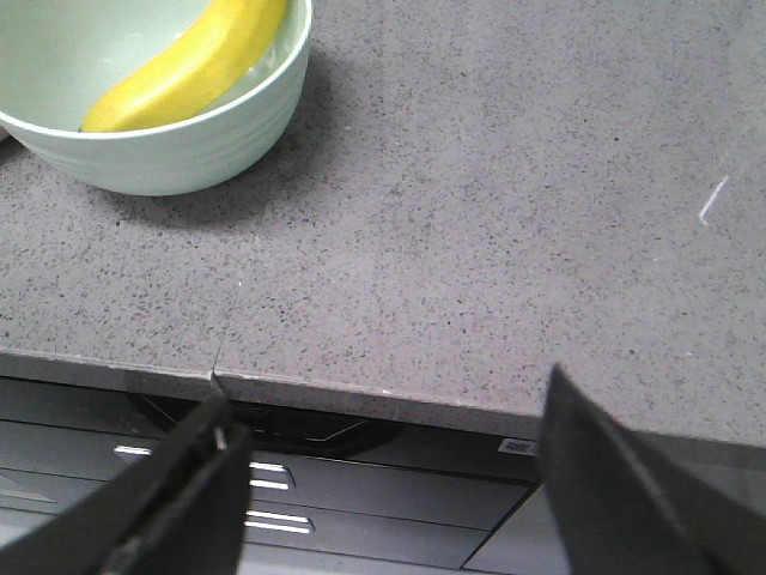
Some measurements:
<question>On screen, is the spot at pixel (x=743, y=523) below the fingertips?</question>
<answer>Yes.</answer>
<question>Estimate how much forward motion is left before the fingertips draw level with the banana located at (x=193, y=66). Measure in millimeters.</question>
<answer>279 mm from the fingertips.</answer>
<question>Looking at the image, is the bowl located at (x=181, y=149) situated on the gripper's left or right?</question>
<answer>Left.</answer>
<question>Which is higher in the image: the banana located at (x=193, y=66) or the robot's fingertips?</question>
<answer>In the image, the banana located at (x=193, y=66) appears higher than the robot's fingertips.</answer>
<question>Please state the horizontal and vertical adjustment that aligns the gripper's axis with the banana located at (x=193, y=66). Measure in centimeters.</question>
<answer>It's 11.7 cm left and 6.2 cm up in the gripper's frame.</answer>
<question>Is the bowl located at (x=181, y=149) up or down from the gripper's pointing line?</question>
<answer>In the end effector's frame, pointing straight at the bowl located at (x=181, y=149) requires the gripper to move up.</answer>
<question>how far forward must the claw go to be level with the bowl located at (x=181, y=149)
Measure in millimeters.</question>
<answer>The bowl located at (x=181, y=149): 205 mm.</answer>
